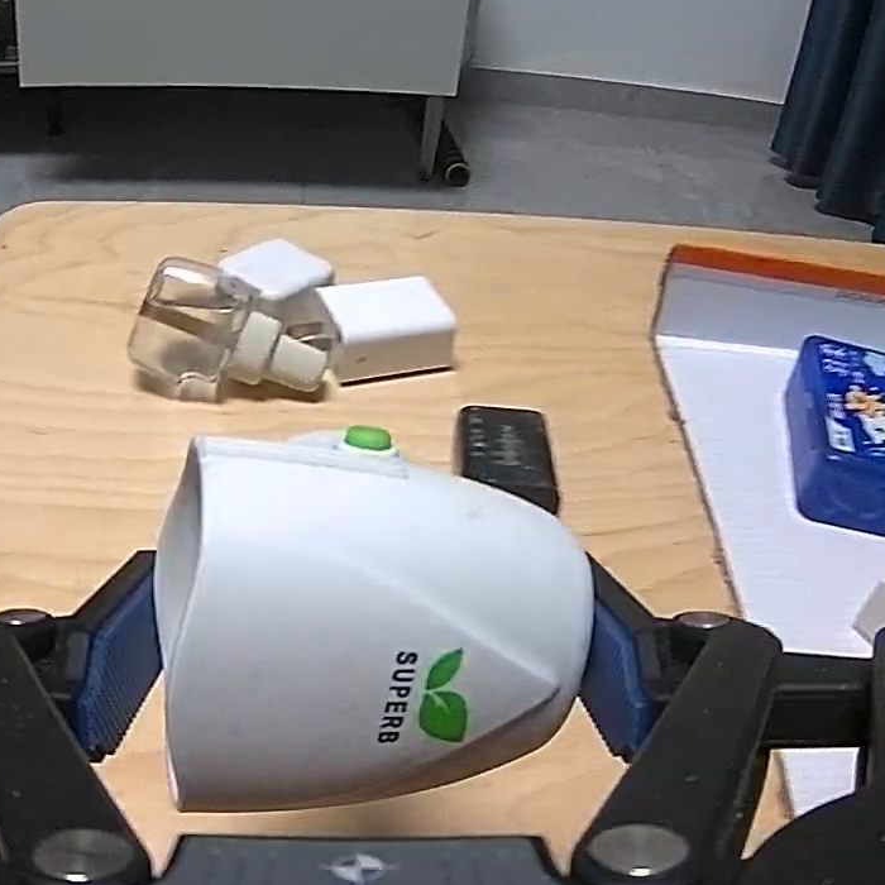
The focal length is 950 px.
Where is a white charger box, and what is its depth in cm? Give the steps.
Position in the image: (393, 324)
Opposite edges: (331, 336), (454, 318)
Span in pixels = sqrt((454 - 331)^2 + (336 - 318)^2) = 124 px
Physical span ≈ 5.2 cm
Distance = focal length * physical span / span in pixels = 950 * 5.2 / 124 = 39.8 cm
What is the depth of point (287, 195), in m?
1.37
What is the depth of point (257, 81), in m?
1.22
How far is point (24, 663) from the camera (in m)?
0.09
